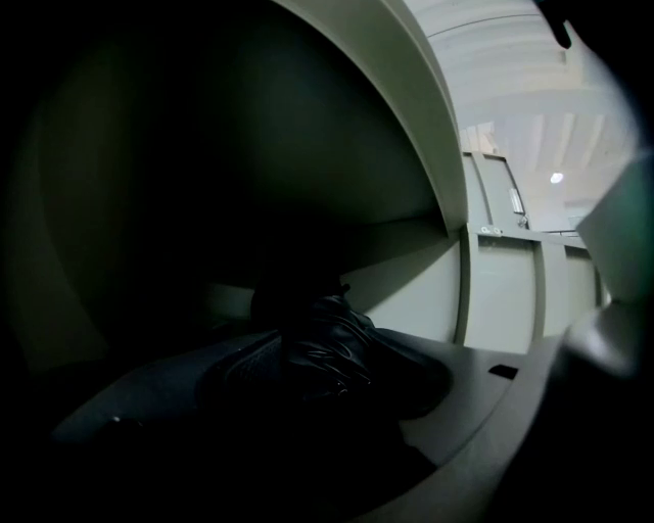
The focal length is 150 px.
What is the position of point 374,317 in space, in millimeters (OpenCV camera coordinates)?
(66, 77, 195)

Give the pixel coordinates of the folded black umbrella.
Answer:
(325, 347)

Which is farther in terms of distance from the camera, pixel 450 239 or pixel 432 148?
pixel 450 239

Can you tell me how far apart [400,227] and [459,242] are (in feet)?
0.264

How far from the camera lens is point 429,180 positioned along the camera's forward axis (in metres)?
0.088

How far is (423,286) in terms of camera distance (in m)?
0.159

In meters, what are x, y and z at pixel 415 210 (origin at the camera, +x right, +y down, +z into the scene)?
(0.111, -0.061, 0.171)

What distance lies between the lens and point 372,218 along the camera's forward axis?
0.213 meters

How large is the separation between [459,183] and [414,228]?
10.0 centimetres

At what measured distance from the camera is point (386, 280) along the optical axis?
196mm

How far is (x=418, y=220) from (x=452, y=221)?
58 mm

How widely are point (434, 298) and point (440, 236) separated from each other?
0.072m

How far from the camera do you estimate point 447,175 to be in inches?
3.22

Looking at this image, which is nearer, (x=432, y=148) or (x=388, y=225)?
(x=432, y=148)

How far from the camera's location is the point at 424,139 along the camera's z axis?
0.063m

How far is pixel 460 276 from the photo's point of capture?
5.11 inches

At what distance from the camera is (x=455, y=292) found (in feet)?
0.427

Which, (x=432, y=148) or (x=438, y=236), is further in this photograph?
(x=438, y=236)
